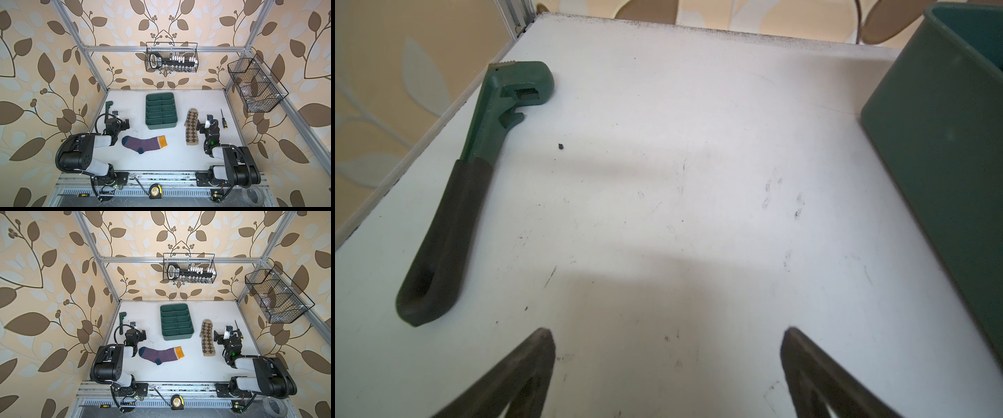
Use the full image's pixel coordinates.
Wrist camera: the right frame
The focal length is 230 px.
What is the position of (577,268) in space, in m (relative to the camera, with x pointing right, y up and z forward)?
(-0.059, -0.037, 0.153)

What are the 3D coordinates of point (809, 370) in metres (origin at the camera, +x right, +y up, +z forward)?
(0.046, -0.049, 0.076)

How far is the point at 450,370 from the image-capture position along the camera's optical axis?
0.124 meters

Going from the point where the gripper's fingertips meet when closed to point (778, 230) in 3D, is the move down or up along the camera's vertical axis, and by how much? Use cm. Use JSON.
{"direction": "up", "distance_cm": 3.7}

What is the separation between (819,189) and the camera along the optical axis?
0.193m

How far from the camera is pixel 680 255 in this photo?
16.0 centimetres

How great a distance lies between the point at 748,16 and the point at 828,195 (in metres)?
0.292

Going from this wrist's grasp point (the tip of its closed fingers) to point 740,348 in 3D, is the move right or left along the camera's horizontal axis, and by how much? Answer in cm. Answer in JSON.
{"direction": "right", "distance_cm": 4.2}

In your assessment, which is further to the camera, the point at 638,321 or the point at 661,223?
the point at 661,223

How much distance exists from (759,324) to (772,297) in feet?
0.061

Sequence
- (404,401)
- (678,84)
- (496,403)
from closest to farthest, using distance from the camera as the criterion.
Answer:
(496,403) → (404,401) → (678,84)

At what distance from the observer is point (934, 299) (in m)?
0.151

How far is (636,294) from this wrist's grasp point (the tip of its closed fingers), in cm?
5.6

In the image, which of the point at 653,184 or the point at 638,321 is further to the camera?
the point at 653,184

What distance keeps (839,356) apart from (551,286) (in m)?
0.176

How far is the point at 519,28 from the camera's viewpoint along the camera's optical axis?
14.15 inches

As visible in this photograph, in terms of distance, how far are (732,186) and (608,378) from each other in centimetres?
14.8

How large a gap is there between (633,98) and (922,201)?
260 mm

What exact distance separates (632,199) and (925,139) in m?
0.222

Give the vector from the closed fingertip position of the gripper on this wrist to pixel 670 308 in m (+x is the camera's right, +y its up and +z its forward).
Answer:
(0.001, -0.006, 0.049)

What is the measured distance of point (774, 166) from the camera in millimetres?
204

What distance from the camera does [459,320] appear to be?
13.7 centimetres

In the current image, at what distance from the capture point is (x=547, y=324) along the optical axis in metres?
0.137

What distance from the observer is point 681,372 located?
128 mm

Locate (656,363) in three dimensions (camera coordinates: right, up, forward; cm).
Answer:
(-0.7, -8.0, 12.9)

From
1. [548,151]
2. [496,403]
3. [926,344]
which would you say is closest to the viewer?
[496,403]

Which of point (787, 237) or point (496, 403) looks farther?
point (787, 237)
